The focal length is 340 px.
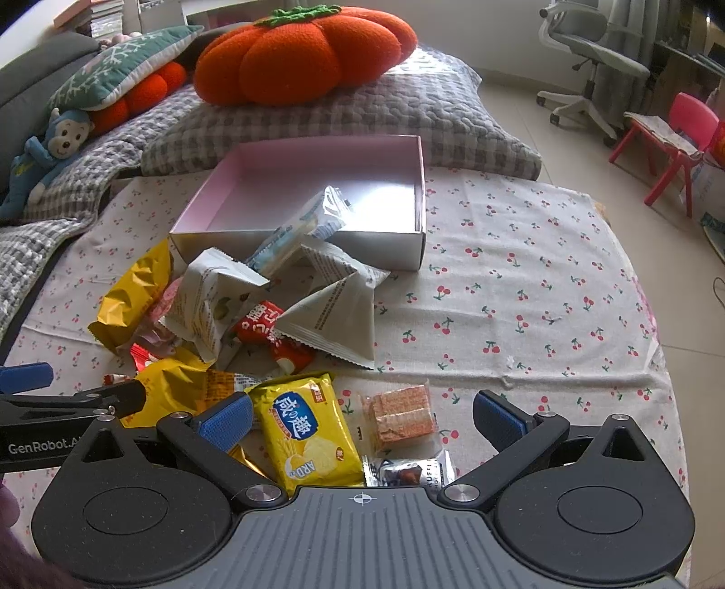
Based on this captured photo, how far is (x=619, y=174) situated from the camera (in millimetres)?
1061

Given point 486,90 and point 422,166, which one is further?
point 486,90

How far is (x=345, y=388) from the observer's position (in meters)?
0.245

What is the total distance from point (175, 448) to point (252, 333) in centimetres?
17.3

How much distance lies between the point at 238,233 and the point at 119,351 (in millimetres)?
174

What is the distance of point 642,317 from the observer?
272 mm

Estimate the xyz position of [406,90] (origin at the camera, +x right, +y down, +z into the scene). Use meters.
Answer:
(0.066, -0.339, 0.435)

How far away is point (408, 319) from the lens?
28.0 centimetres

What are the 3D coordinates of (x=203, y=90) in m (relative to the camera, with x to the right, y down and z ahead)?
(-0.251, -0.346, 0.401)

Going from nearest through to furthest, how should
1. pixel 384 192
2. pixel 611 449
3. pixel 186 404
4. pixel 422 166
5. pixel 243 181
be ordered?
pixel 611 449 → pixel 186 404 → pixel 422 166 → pixel 384 192 → pixel 243 181

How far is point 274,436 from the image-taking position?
0.652 feet

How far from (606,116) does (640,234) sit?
3.433ft

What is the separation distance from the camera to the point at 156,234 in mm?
382

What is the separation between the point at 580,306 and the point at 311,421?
10.53 inches

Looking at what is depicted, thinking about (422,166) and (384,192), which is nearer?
(422,166)

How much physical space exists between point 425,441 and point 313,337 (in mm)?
108

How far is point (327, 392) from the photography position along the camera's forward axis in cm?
22.3

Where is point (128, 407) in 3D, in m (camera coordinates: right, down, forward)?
(-0.131, 0.052, 0.149)

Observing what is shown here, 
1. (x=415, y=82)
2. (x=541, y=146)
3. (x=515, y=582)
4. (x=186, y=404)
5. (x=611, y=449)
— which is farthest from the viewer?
(x=541, y=146)

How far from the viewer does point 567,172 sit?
1.050 meters

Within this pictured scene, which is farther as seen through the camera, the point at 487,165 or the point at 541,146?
the point at 541,146

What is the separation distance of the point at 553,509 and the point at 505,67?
7.969ft

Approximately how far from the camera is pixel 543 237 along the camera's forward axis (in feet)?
1.113
